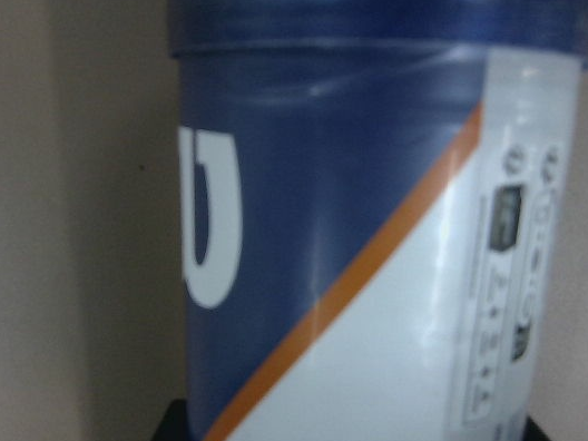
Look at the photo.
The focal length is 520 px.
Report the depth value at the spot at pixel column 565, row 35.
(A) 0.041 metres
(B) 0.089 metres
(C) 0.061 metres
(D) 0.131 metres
B

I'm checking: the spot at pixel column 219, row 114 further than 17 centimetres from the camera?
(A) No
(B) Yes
A

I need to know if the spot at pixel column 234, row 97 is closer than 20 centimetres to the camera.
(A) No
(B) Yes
B

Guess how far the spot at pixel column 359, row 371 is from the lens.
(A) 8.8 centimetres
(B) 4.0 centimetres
A

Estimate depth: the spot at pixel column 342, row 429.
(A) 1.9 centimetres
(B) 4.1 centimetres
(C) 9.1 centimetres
C

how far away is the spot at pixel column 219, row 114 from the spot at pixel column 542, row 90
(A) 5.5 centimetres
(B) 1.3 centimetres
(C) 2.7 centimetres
A

